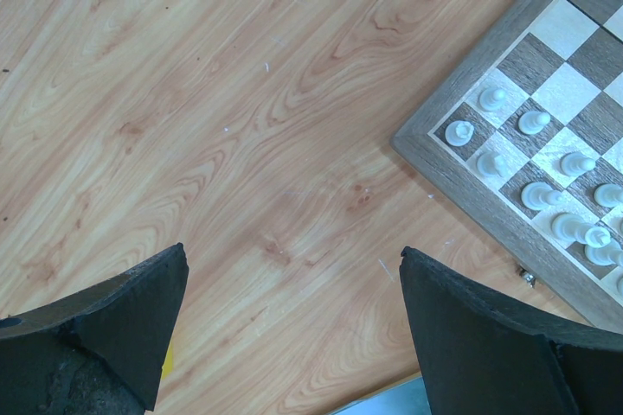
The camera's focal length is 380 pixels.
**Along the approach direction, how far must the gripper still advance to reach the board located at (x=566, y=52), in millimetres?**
158 millimetres

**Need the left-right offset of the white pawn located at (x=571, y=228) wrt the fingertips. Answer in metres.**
0.187 metres to the right

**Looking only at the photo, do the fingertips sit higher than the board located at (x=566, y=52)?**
no

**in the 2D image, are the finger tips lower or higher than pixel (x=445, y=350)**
higher

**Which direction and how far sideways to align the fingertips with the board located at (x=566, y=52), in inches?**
7.1 inches to the right

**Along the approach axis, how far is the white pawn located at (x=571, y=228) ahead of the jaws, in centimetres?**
6.9 centimetres

